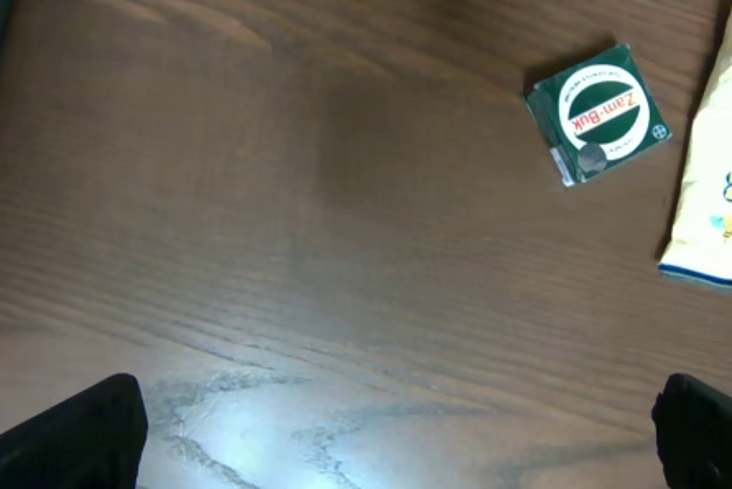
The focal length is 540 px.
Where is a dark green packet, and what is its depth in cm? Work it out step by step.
Pixel: (597, 117)
Edges: (546, 140), (647, 89)
Size in the image = √((647 − 546)² + (140 − 89)²) = 113 px
True size ≈ 6.4 cm
Distance from the camera = focal length × true size ÷ size in the image = 540 × 6.4 ÷ 113 = 30.6 cm
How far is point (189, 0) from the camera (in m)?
0.307
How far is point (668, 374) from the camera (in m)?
0.324
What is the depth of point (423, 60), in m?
0.320
